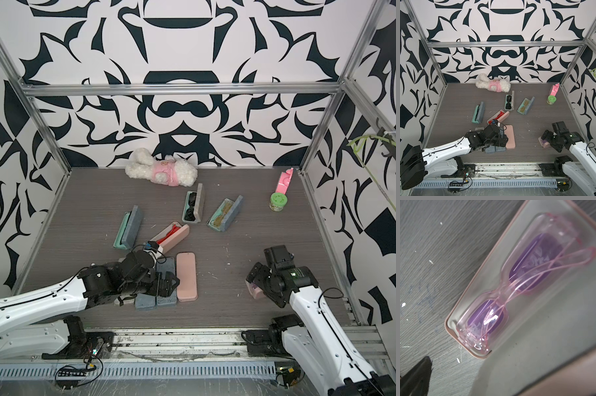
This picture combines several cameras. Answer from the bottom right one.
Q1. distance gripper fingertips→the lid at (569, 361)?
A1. 0.103 m

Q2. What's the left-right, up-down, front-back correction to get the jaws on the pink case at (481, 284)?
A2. Left 0.004 m, up 0.044 m, forward 0.058 m

